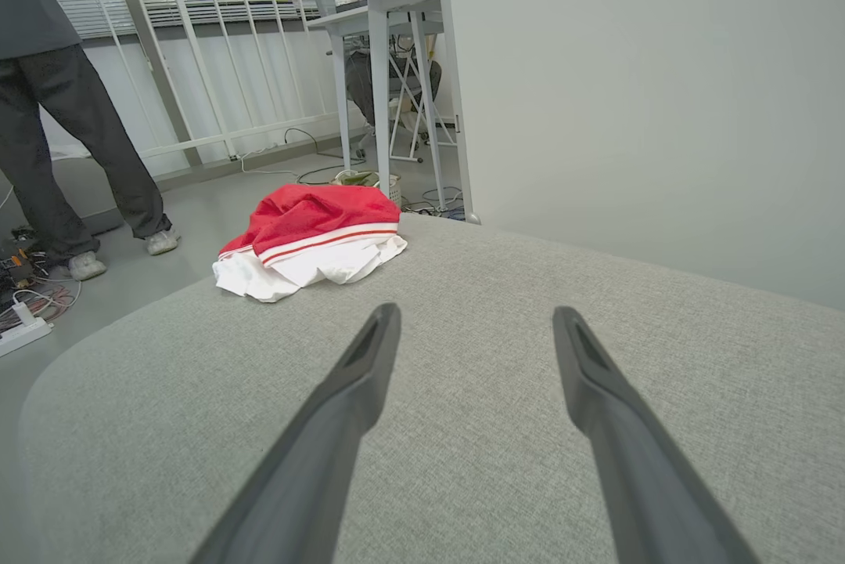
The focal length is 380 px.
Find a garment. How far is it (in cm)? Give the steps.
Location: (318, 236)
Edge pixels: (218, 259), (399, 213)
Apparent span = sqrt((399 - 218)^2 + (259 - 213)^2) = 187 px
True span: about 22.0 cm
Distance from the camera = focal length * true span / apparent span = 380 * 22.0 / 187 = 44.7 cm
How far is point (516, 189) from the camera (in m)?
0.754
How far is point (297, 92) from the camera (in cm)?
283.8
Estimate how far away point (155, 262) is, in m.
1.613
